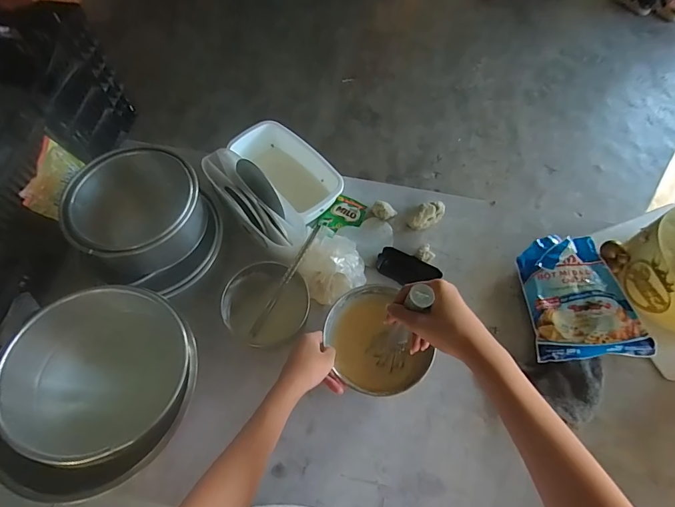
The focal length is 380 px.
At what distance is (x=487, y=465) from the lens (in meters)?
0.548

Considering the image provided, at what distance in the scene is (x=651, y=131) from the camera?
5.715 ft

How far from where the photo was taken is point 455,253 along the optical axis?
0.703 meters

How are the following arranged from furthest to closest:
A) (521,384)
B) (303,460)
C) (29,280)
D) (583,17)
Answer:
(583,17) > (29,280) > (303,460) > (521,384)

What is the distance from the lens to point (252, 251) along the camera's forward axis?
67.9 cm

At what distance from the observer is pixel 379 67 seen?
187.4 centimetres

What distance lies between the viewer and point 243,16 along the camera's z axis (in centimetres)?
221.9

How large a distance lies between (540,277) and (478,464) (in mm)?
309

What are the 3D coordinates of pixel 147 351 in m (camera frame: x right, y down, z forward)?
(-0.244, 0.126, 0.493)

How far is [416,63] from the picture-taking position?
71.05 inches

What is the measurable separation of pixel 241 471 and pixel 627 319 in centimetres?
59.9

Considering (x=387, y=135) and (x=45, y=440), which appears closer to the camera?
(x=45, y=440)

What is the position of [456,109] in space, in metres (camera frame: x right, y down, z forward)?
(0.514, -0.624, 1.658)

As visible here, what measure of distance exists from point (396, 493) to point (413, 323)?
0.291 meters

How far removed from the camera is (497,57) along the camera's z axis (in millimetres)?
1775

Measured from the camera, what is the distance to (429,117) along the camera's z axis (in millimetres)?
1863

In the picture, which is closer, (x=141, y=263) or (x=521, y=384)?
(x=521, y=384)

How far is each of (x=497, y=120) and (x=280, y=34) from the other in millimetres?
1256

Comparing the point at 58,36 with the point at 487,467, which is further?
the point at 58,36

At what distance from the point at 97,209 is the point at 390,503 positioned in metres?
0.598

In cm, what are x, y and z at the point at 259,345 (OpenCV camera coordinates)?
(-12.4, 14.7, 61.2)

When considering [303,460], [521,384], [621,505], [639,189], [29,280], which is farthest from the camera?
[639,189]

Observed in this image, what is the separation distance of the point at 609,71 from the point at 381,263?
1.984m
